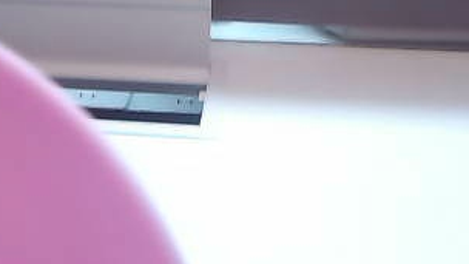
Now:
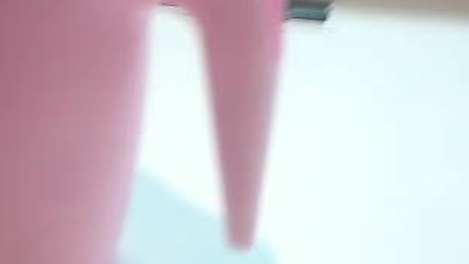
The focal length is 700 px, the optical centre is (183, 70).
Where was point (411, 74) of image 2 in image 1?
[330, 202]
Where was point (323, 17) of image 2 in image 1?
[195, 112]
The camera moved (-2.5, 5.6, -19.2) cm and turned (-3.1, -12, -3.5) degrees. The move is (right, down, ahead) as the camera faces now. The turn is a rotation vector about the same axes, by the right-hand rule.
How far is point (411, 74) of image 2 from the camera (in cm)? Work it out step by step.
In image 1: (330, 202)
Lens distortion: small
Corrected for the turn = (330, 202) rotated by (3.1, 12, 3.5) degrees = (482, 185)
Parallax in y = 185 - 74 = 111 px
Pixels from centre = 185 - 70 = 115 px
Depth = (focal length * move down - pixels from centre * move ahead) / parallax = (700 * 5.6 - 115 * (-19.2)) / 111 = (3920 - (-2208)) / 111 = 6128 / 111 = 55.2 cm
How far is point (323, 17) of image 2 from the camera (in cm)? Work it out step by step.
In image 1: (195, 112)
Lens distortion: small
Corrected for the turn = (195, 112) rotated by (3.1, 12, 3.5) degrees = (343, 80)
Parallax in y = 80 - 17 = 63 px
Pixels from centre = 80 - 70 = 10 px
Depth = (focal length * move down - pixels from centre * move ahead) / parallax = (700 * 5.6 - 10 * (-19.2)) / 63 = (3920 - (-192)) / 63 = 4112 / 63 = 65.3 cm
